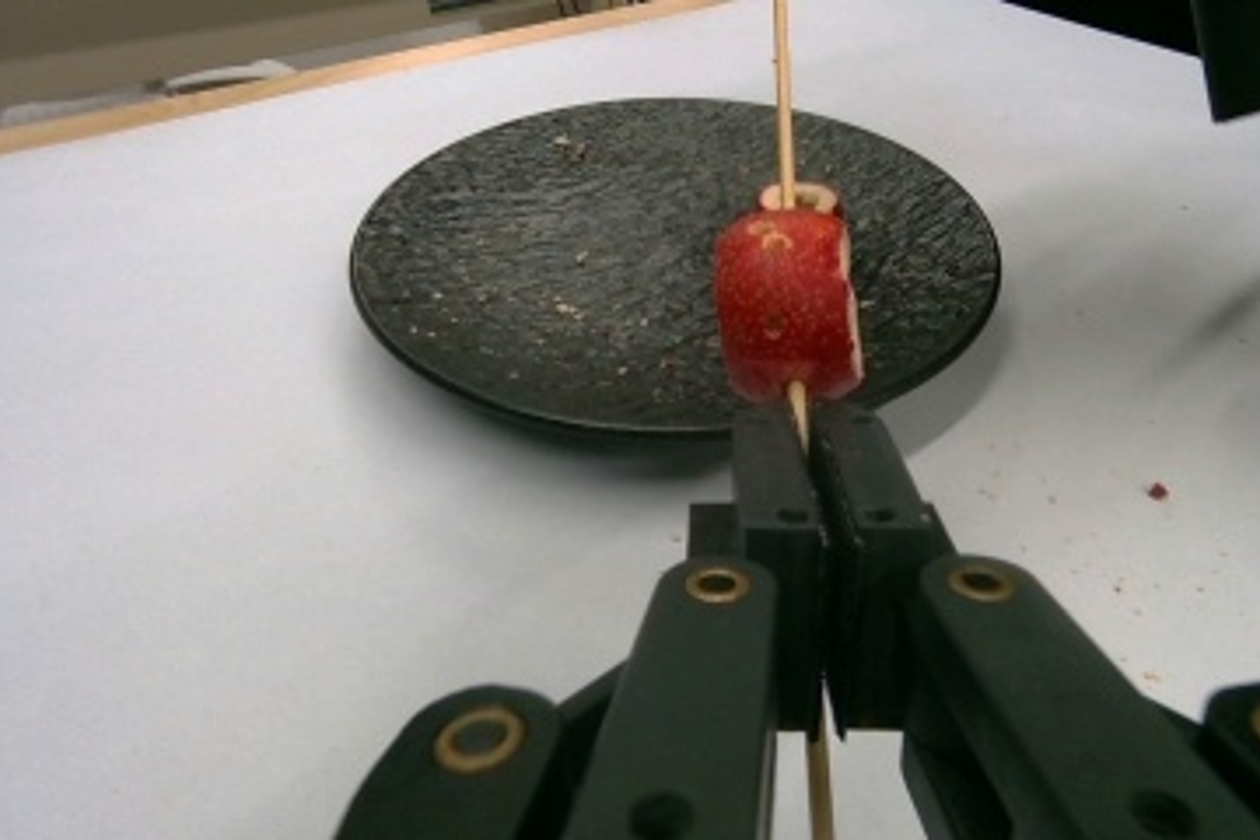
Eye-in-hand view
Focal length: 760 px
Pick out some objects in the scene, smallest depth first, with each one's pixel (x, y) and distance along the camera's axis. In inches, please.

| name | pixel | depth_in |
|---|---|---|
| red apple piece | [785, 306] | 5.0 |
| black plate | [547, 267] | 9.9 |

